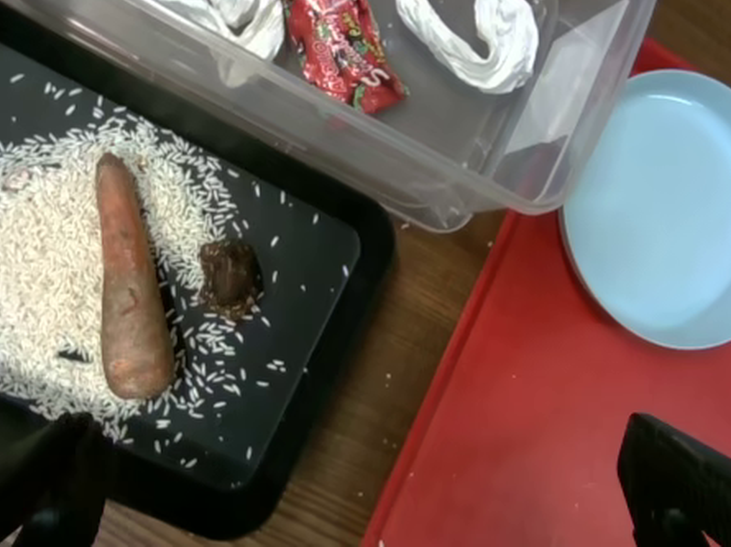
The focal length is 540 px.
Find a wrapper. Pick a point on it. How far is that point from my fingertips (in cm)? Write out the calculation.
Where the fingertips would meet: at (360, 442), depth ≈ 9.5 cm
Wrapper: at (331, 30), depth ≈ 30.4 cm
Ahead = object depth - fingertip depth = 30.4 - 9.5 = 20.9 cm
Right of the fingertips ≈ -1.9 cm
Down from the fingertips ≈ -16.1 cm
Distance = √(ahead² + right² + down²) = √(20.9² + (-1.9)² + (-16.1)²) = 26.5 cm
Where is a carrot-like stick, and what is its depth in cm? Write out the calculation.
Position in the image: (133, 311)
Opposite edges: (124, 163), (140, 399)
Span in pixels = √((140 - 124)² + (399 - 163)²) = 237 px
Real span ≈ 12.3 cm
Distance from the camera = focal length × real span / span in pixels = 540 × 12.3 / 237 = 28.0 cm
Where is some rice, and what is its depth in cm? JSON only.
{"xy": [20, 237], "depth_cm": 27.7}
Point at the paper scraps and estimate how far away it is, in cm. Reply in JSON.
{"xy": [506, 41], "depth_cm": 31.4}
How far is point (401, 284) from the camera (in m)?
0.32
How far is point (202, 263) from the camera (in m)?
0.29
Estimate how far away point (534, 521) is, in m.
0.33
